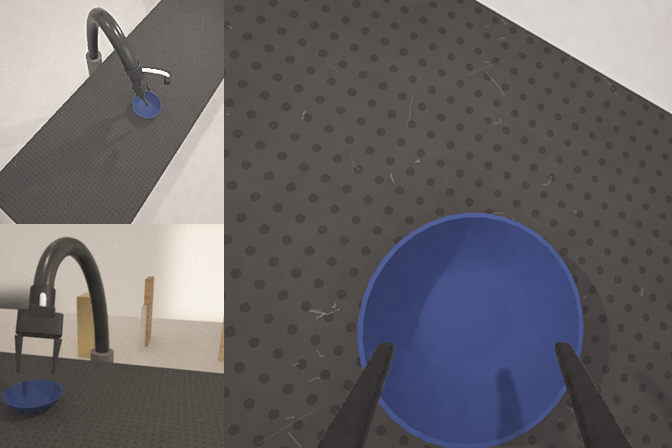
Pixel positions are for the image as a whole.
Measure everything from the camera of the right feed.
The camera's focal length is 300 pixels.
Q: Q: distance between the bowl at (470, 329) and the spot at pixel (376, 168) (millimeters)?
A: 144 millimetres
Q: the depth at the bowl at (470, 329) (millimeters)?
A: 227 millimetres
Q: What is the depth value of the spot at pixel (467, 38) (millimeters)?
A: 263 millimetres
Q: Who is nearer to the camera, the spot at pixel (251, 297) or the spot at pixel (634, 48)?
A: the spot at pixel (251, 297)
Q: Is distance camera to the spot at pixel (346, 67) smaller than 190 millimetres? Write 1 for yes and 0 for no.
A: 0
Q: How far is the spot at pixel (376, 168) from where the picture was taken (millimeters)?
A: 243 millimetres
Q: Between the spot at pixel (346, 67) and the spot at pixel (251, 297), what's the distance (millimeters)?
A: 188 millimetres
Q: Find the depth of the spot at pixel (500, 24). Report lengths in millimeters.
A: 267 millimetres
